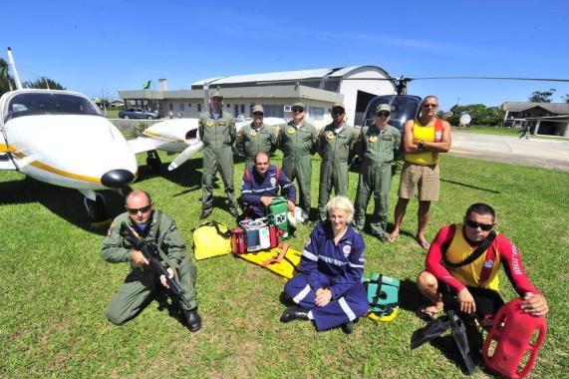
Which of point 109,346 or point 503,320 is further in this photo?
point 109,346

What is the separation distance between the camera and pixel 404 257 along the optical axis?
4211 mm

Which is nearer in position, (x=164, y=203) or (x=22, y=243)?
(x=22, y=243)

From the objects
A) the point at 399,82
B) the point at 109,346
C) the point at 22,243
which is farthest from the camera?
the point at 399,82

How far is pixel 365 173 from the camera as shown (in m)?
4.45

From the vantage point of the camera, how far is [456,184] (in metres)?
8.70

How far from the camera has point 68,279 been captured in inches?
143

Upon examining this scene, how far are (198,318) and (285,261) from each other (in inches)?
56.6

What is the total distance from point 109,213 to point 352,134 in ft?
16.4

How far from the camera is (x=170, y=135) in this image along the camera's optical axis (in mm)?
7623

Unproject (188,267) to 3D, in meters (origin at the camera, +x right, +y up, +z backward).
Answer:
(-1.04, -0.85, -3.00)

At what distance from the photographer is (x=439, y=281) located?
110 inches

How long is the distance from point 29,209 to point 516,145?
100ft

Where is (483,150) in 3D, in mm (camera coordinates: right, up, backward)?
(13740, 2719, -18193)

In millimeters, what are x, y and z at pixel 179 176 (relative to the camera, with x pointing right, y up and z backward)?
(-3350, 437, -8807)

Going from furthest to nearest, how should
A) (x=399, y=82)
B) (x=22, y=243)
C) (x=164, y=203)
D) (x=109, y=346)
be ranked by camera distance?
(x=399, y=82)
(x=164, y=203)
(x=22, y=243)
(x=109, y=346)

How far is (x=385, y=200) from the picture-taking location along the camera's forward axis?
4.41m

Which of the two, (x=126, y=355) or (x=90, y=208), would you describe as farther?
(x=90, y=208)

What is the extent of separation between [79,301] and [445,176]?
10.9 metres

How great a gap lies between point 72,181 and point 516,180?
12.8m

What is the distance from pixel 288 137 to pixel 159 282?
3034 mm

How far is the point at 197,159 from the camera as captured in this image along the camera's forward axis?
11.3m

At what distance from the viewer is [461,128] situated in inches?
1908
